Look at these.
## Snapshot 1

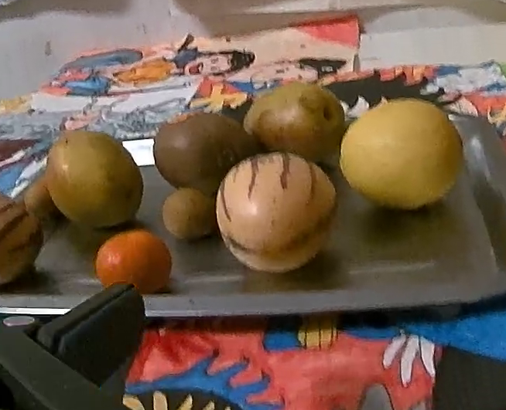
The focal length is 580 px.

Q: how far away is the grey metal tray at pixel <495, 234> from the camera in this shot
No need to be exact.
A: 244 mm
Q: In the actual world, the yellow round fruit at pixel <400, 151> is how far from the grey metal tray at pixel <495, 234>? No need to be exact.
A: 59 mm
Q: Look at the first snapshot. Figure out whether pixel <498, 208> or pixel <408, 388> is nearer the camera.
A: pixel <408, 388>
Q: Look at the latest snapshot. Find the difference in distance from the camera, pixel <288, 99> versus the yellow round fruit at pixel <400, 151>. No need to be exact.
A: 73 mm
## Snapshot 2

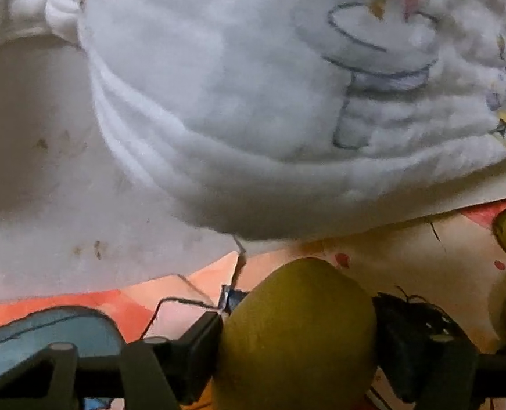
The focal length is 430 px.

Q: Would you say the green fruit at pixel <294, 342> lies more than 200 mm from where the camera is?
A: nope
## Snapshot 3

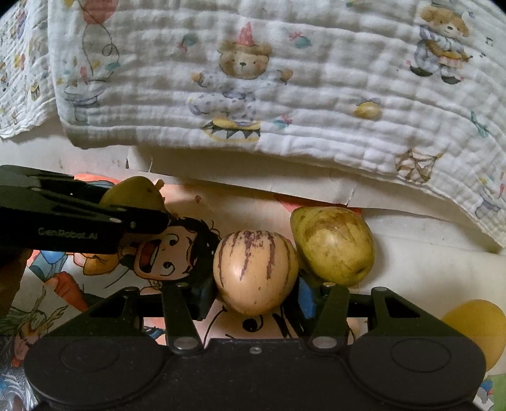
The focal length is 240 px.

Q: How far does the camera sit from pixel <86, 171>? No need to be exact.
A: 259 mm
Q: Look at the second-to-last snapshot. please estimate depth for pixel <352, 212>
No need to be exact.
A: 94 mm
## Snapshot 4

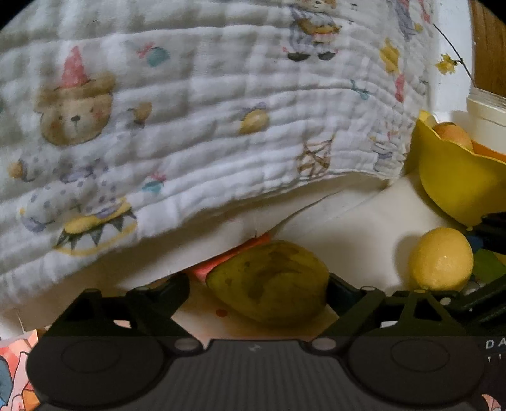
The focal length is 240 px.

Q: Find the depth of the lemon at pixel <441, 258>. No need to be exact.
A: 119 mm
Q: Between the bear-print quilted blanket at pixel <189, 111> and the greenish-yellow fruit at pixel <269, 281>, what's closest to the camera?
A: the bear-print quilted blanket
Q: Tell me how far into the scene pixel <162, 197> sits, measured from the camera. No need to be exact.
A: 94 mm
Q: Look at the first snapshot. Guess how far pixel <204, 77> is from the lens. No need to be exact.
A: 576 mm
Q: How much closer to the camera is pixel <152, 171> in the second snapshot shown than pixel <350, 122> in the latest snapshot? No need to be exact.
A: 60 mm
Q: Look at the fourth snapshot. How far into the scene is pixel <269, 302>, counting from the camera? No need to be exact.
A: 114 mm
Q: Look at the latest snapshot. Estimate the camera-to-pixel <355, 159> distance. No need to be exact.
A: 158 mm
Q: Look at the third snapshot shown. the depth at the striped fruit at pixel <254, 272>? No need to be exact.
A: 112 mm
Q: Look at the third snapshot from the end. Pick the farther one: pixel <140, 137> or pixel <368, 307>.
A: pixel <368, 307>
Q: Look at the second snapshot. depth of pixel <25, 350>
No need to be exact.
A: 154 mm
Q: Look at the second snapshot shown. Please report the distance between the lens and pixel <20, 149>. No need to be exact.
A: 134 mm
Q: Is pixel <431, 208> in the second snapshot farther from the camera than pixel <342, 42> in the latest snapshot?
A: yep
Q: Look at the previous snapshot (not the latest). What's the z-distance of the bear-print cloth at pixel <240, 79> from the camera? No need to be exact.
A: 123 mm
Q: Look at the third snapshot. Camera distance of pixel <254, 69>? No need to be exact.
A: 118 mm
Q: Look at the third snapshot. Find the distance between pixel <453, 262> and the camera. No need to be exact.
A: 166 mm
